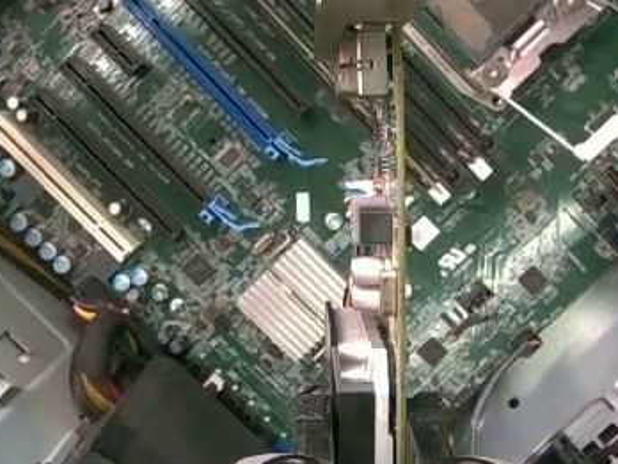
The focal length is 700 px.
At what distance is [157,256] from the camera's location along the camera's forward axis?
32.9 cm

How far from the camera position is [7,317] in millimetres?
287

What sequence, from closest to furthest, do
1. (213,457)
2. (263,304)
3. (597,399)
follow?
(213,457) < (263,304) < (597,399)

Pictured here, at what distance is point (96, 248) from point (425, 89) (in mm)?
168

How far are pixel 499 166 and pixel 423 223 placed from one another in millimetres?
44

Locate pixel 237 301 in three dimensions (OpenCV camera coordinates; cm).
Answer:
(-3.3, 3.2, 32.3)

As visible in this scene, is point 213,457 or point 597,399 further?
point 597,399

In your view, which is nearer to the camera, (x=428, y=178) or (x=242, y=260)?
(x=428, y=178)

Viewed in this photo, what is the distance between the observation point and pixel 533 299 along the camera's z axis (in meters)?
0.332

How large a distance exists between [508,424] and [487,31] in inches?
7.68

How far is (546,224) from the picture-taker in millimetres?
326

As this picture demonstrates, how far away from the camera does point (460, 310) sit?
1.091 ft

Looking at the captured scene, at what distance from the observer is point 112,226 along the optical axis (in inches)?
12.37

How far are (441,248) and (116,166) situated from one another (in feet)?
0.509

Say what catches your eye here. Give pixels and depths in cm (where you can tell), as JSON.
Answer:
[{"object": "green motherboard", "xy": [82, 40], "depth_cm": 31.4}, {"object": "gpu", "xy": [364, 379]}]

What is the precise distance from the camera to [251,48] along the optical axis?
0.307 meters

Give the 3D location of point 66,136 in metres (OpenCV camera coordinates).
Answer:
(-0.110, -0.044, 0.318)

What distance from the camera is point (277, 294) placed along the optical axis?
32.4 cm
